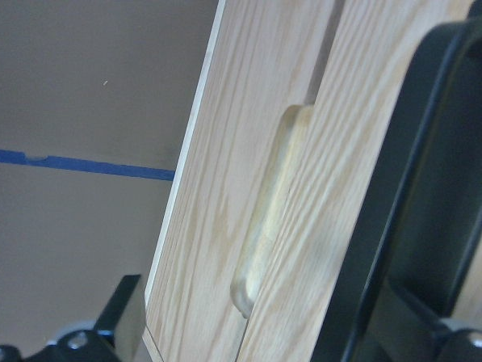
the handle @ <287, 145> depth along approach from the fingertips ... 7 centimeters
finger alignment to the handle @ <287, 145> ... right 2 centimeters, up 5 centimeters
